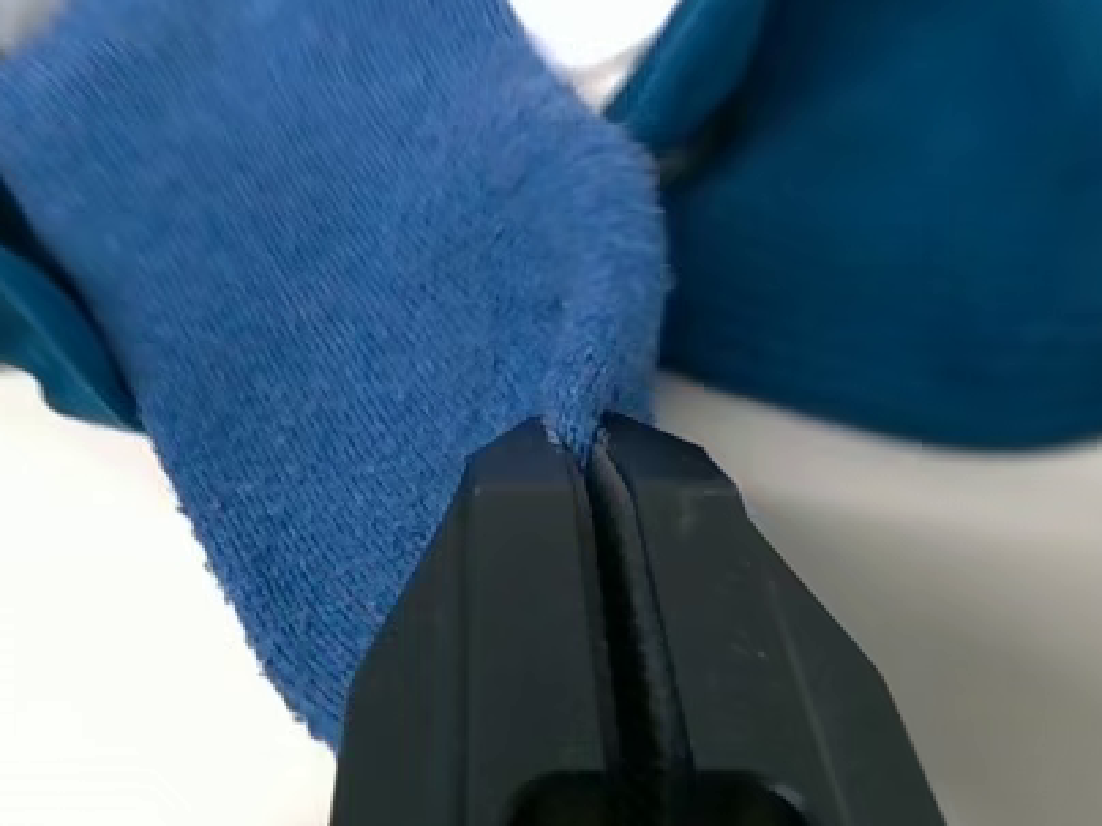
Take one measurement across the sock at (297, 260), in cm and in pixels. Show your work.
Actual size ≈ 7.1 cm
Edges: (117, 357), (581, 109)
Size in pixels = √((581 − 117)² + (357 − 109)²) = 526 px
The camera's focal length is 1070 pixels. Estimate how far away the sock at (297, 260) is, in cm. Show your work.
Depth = focal length × actual size ÷ size in pixels = 1070 × 7.1 ÷ 526 = 14.4 cm
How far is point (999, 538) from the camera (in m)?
0.125
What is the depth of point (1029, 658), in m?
0.118
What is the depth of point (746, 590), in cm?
6.7
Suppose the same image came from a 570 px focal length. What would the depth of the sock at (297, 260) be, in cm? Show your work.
Depth = focal length × actual size ÷ size in pixels = 570 × 7.1 ÷ 526 = 7.7 cm
